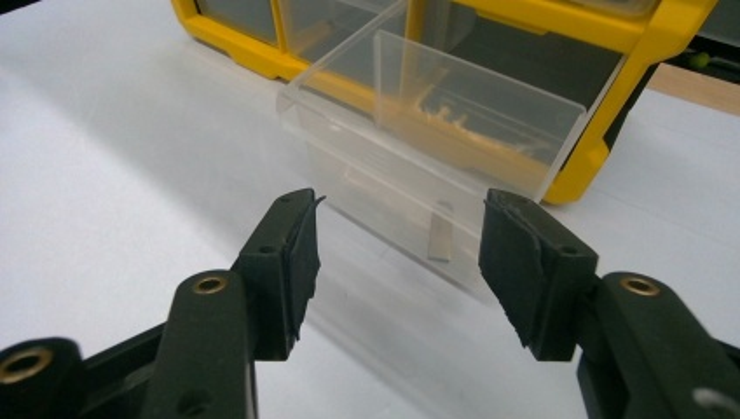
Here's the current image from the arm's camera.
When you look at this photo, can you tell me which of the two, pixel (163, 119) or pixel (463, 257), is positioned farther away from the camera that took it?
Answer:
Pixel (163, 119)
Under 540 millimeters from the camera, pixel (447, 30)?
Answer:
Yes
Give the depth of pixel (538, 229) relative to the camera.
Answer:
Around 82 millimeters
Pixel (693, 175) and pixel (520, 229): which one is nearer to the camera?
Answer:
Pixel (520, 229)
